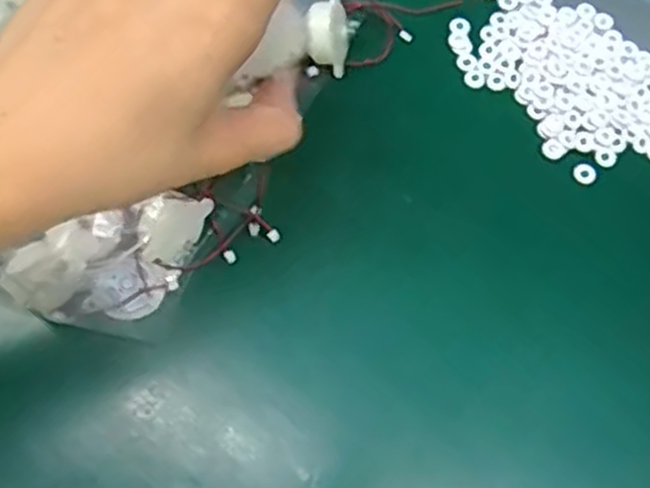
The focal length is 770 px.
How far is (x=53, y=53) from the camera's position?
0.231 meters

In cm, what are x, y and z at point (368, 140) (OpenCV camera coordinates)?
(2.3, -5.4, 39.7)

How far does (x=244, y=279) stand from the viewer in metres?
0.378

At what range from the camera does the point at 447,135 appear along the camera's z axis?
1.303 feet

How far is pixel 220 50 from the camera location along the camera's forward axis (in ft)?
0.789

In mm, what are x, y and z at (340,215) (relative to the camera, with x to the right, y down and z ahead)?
(8, -15, 387)

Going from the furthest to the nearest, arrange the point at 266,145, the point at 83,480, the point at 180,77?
the point at 83,480
the point at 266,145
the point at 180,77

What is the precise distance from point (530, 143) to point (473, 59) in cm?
5.6

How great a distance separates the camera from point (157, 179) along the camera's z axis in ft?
0.861

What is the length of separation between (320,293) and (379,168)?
71 mm

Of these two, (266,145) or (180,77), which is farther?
(266,145)

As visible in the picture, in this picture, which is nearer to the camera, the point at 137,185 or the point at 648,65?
the point at 137,185

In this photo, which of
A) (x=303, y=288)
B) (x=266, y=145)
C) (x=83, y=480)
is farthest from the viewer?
(x=303, y=288)

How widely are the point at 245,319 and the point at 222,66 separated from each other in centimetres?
16.3

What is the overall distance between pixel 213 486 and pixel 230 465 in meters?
0.012

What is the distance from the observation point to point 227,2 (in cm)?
23.6

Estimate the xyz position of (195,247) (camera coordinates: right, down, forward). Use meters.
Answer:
(-0.062, 0.002, 0.374)

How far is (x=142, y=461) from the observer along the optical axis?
1.153 ft

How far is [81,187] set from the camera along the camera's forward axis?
0.811 feet

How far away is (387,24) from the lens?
40.7 cm

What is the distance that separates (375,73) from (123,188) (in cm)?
19.0

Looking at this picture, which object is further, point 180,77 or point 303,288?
point 303,288

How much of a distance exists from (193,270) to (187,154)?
12.0cm
